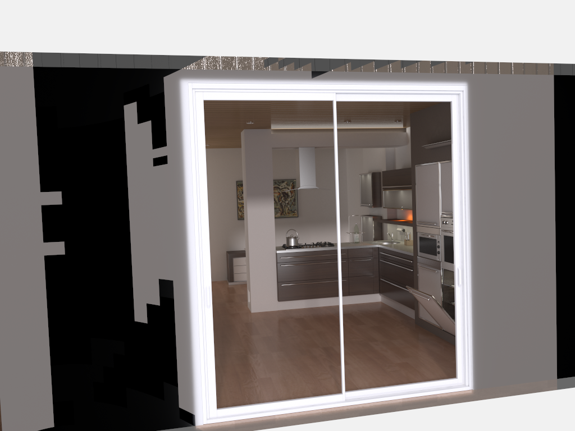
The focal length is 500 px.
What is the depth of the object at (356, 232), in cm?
799.2
